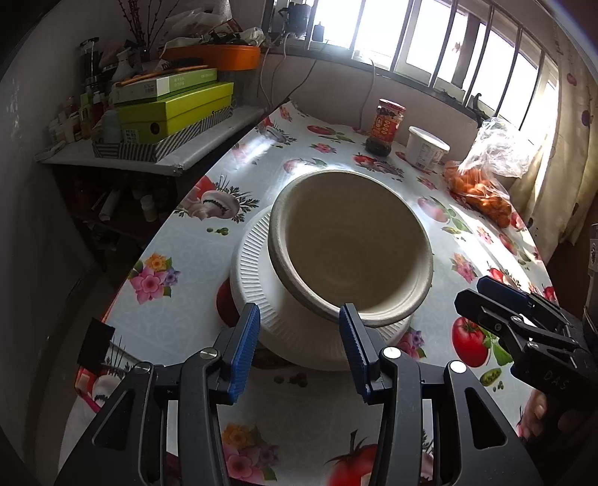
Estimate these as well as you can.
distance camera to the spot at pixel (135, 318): 16.2 cm
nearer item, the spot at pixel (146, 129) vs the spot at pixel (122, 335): the spot at pixel (122, 335)
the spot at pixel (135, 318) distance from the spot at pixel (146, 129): 37.2 cm
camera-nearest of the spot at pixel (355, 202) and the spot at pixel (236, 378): the spot at pixel (236, 378)
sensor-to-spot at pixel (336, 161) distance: 41.7 cm
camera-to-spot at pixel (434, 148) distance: 44.5 cm
